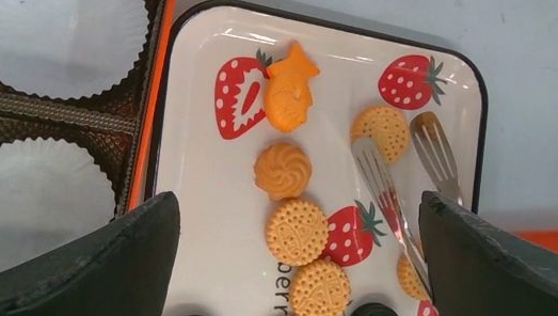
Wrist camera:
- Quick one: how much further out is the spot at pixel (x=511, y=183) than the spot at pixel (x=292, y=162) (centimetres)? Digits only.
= 8.4
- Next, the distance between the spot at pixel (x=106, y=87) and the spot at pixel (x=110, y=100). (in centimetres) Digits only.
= 0.9
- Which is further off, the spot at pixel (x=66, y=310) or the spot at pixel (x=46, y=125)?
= spot at pixel (x=46, y=125)
